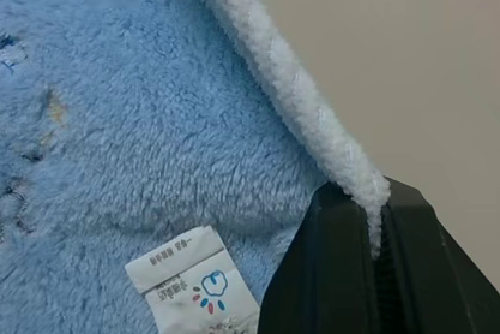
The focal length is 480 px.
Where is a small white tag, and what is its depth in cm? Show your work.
Pixel: (190, 281)
Opposite edges: (167, 243), (214, 329)
Apparent span = sqrt((214 - 167)**2 + (329 - 243)**2) = 98 px
Real span ~ 2.0 cm
Distance = focal length * real span / apparent span = 480 * 2.0 / 98 = 9.8 cm
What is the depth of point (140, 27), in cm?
10.4
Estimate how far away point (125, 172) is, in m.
0.099
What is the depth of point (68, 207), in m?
0.099
